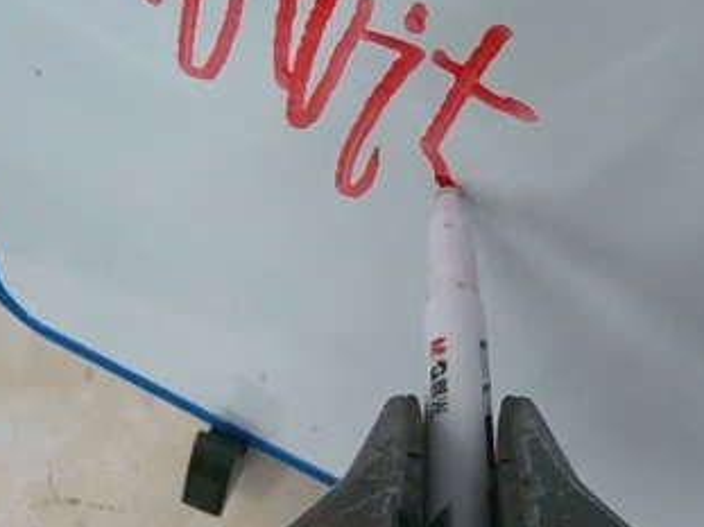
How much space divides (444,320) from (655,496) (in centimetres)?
10.8

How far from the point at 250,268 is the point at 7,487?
0.152m

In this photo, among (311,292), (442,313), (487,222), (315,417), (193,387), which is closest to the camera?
(442,313)

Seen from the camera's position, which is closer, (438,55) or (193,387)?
(438,55)

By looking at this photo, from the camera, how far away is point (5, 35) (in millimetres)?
224

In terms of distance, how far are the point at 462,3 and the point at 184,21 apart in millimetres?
60

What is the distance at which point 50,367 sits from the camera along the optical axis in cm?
34.1

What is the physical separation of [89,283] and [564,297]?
5.81 inches

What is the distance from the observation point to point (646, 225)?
0.575 feet

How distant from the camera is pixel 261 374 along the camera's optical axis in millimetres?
277

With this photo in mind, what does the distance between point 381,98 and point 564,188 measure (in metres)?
0.038

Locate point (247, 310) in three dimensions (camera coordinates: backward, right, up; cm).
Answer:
(-25.9, -2.5, -1.2)

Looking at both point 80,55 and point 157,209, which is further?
point 157,209

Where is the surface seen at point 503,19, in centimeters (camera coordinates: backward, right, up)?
(-16.1, 2.5, 4.0)

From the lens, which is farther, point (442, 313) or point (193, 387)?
point (193, 387)

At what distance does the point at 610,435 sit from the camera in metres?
0.220

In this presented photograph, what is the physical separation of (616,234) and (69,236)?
0.156 m

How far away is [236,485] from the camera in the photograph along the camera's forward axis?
12.83 inches

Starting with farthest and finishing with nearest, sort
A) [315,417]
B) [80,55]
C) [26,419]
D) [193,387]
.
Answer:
1. [26,419]
2. [193,387]
3. [315,417]
4. [80,55]

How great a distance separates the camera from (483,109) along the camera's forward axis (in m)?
0.175

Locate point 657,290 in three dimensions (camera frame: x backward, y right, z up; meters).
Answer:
(-0.185, 0.060, -0.005)

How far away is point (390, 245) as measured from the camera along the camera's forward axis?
213 millimetres

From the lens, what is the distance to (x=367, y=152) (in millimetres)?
196
